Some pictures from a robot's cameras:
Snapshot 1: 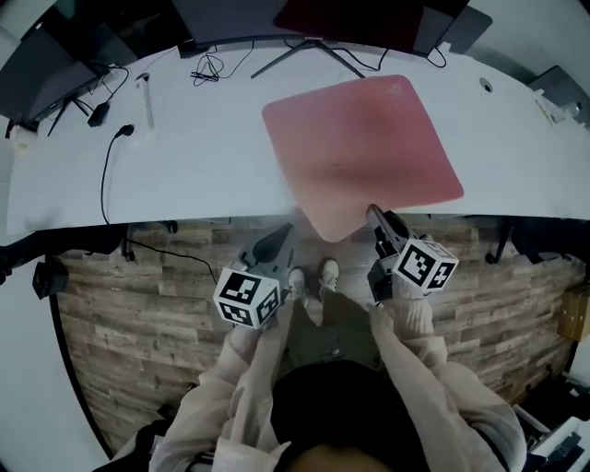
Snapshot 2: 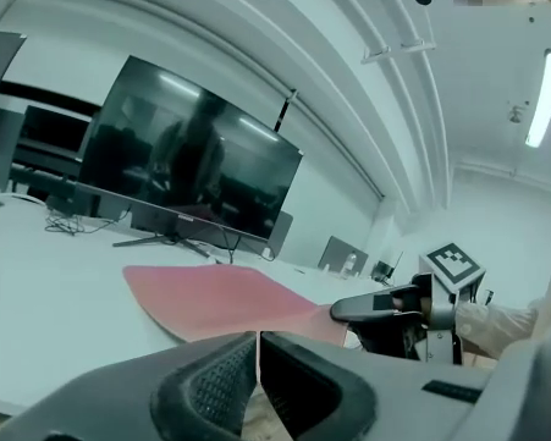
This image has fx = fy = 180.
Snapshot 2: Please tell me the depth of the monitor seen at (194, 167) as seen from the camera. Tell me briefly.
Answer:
About 47.8 cm from the camera.
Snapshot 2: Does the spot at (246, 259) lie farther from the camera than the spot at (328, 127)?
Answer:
No.
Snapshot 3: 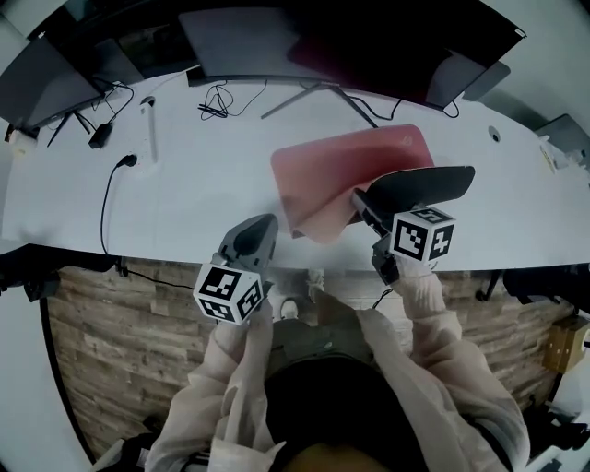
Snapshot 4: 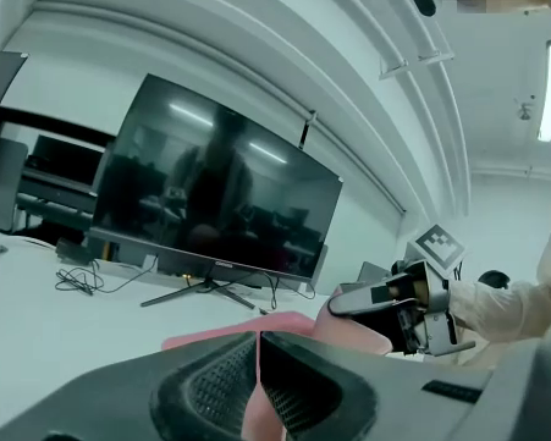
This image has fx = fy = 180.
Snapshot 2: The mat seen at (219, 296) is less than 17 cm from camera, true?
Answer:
No.
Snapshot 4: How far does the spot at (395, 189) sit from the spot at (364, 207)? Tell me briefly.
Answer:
It comes to 53.3 cm.
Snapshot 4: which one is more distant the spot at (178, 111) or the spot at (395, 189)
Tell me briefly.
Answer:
The spot at (395, 189) sits farther back.
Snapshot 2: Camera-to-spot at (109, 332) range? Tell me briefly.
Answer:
Roughly 14.1 cm from the viewpoint.
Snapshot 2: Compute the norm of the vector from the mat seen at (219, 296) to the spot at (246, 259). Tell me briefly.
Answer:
About 38.1 cm.
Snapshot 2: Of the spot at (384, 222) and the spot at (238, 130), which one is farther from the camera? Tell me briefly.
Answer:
That would be the spot at (384, 222).
